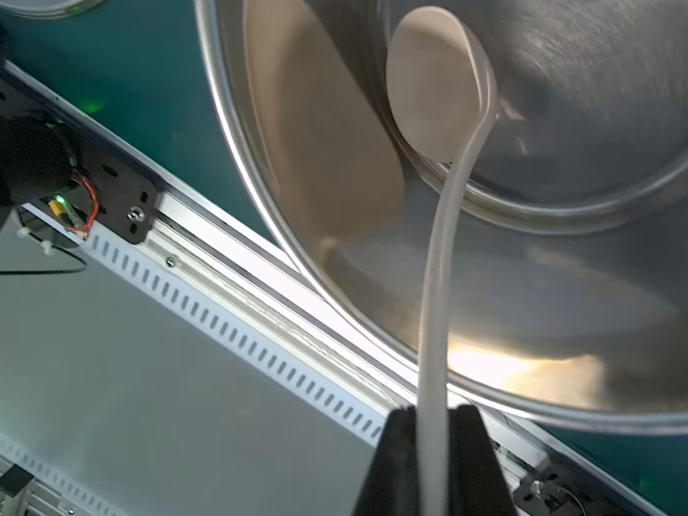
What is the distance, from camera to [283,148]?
17.2cm

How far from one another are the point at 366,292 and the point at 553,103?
0.605ft

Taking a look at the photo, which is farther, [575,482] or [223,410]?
[223,410]

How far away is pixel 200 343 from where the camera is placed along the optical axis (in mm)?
463

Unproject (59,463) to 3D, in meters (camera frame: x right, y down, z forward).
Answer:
(-0.345, 0.232, 0.632)

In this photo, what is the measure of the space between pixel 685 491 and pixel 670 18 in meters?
0.373

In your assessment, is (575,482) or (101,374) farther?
(101,374)

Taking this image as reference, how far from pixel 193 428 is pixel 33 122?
1.053 ft

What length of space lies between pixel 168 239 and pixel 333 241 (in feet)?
0.920

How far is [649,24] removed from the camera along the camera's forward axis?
0.712 feet

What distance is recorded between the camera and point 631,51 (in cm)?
22.6

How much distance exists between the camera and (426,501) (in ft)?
0.233

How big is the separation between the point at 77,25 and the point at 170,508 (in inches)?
20.28

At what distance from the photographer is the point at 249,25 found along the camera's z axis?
15.2cm

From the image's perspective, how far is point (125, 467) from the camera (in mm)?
592

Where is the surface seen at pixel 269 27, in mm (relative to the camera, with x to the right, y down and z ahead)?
(-29, -86, 167)

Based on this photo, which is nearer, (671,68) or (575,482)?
(671,68)

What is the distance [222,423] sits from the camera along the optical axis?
502 millimetres

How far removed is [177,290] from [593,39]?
15.91 inches

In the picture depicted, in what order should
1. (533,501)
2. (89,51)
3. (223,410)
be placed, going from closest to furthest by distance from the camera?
(89,51)
(533,501)
(223,410)

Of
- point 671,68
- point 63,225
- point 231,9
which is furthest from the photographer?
point 63,225

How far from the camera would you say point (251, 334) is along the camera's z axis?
1.429ft

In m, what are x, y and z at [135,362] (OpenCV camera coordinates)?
(-0.212, 0.097, 0.506)
